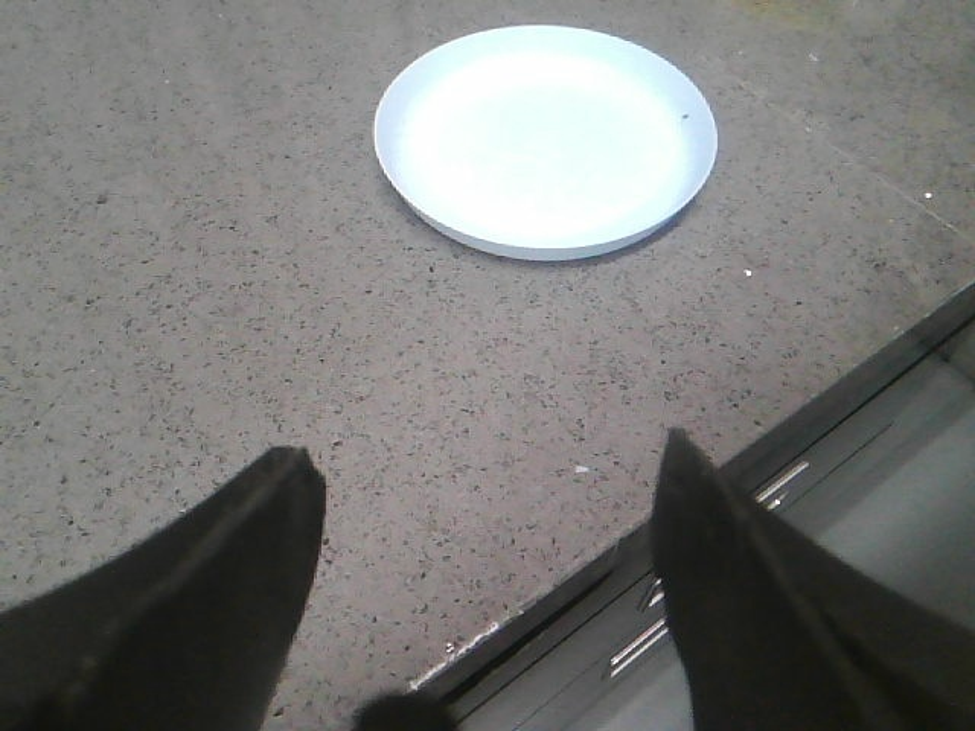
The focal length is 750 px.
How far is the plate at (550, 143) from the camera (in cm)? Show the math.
True span ≈ 18.2 cm
Opposite edges: (375, 143), (716, 143)
Span in the image = 716 − 375 = 341 px
Depth = focal length × true span ÷ span in the image = 750 × 18.2 ÷ 341 = 40.0 cm
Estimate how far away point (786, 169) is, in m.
0.414
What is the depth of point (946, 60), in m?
0.473
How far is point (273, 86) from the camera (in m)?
0.460
